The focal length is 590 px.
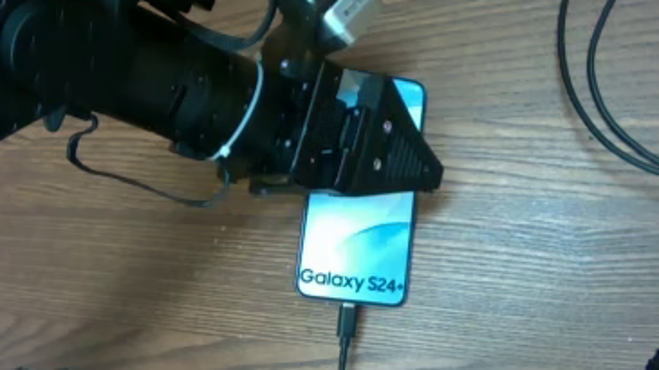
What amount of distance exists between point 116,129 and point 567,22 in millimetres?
358

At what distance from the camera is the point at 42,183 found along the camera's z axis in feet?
1.641

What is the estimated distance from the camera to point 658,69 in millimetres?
377

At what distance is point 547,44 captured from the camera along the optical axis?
401mm

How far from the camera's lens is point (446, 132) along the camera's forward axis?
0.409 metres

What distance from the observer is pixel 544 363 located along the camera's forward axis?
0.361 m

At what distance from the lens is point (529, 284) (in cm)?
37.4

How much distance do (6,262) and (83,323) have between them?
9.5 cm

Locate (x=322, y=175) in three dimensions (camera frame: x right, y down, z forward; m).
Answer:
(-0.003, -0.005, 0.304)

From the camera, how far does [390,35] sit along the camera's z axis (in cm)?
43.7

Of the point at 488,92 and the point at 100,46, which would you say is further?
the point at 488,92

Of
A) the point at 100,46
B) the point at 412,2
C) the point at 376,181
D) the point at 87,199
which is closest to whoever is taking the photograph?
the point at 100,46

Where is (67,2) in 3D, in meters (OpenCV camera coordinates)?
(-0.092, -0.064, 0.209)

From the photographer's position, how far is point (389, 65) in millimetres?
432

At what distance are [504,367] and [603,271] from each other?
87mm

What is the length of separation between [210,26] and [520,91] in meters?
0.253

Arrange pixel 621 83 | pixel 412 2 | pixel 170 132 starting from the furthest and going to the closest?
1. pixel 412 2
2. pixel 621 83
3. pixel 170 132

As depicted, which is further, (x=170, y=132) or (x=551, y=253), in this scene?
(x=551, y=253)

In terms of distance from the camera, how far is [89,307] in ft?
1.518

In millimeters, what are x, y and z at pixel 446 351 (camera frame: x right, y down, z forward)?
(77, 109, 380)

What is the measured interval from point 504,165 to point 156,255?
0.268 meters

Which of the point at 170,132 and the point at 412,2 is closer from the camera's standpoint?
the point at 170,132

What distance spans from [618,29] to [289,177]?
10.01 inches
